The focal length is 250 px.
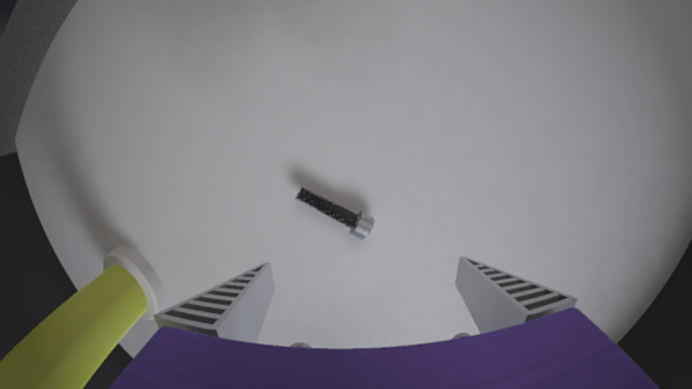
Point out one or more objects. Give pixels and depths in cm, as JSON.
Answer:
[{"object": "bolt", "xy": [342, 215], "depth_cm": 17.7}]

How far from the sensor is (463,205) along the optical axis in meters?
0.189

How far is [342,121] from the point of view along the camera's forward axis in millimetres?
172

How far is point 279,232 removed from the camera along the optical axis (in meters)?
0.194

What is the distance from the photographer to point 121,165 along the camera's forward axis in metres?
0.179

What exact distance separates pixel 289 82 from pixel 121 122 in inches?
6.77

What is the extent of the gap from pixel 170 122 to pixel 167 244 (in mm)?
114

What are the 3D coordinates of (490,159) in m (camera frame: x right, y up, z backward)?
(0.114, 0.028, -0.179)

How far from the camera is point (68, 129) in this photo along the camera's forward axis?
165mm

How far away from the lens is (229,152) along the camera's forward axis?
178 mm

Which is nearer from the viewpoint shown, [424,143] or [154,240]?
[424,143]

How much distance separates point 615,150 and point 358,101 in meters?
0.305

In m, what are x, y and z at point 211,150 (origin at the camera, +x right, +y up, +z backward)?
(-0.104, 0.034, -0.177)

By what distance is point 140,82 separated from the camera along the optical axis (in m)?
0.159

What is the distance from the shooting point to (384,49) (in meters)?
0.158

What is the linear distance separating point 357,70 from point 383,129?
0.045 metres
